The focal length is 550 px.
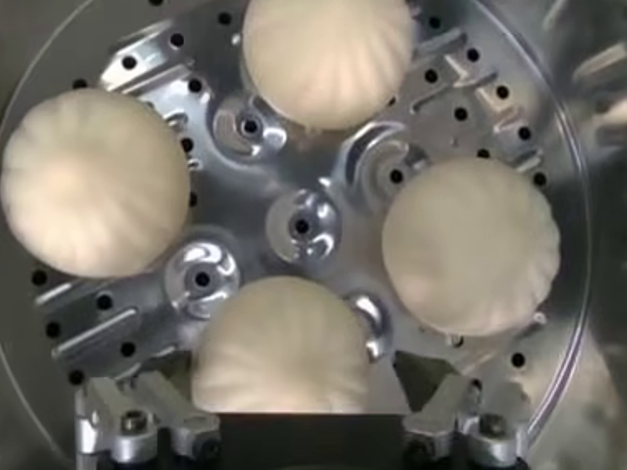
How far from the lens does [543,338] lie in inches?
10.66

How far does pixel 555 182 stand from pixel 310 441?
187mm

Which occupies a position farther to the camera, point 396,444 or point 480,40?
point 480,40

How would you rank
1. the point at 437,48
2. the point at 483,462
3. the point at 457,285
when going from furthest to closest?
the point at 437,48
the point at 457,285
the point at 483,462

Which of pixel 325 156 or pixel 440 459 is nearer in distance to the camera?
pixel 440 459

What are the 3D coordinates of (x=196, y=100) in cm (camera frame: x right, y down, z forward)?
(-5.7, -6.5, 26.2)

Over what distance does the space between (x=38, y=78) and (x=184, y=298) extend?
0.395 feet

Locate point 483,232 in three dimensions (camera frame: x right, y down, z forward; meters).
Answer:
(0.073, -0.001, 0.243)

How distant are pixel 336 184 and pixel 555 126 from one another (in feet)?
0.36

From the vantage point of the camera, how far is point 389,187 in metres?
0.27

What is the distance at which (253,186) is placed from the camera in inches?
10.40

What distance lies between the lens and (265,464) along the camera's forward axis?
14.5cm

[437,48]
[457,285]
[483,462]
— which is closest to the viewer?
[483,462]

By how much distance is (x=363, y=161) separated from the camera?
27.0 centimetres

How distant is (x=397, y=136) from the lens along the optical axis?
0.27 metres

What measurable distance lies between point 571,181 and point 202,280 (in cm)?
18.3

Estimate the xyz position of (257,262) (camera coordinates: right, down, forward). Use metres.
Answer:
(-0.027, 0.013, 0.260)

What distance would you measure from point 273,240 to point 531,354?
13.8cm

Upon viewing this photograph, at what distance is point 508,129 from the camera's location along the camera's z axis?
277 millimetres

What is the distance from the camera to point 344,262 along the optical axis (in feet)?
0.87

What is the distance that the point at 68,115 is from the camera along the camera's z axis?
0.22 m

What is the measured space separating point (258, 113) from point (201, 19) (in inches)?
2.11
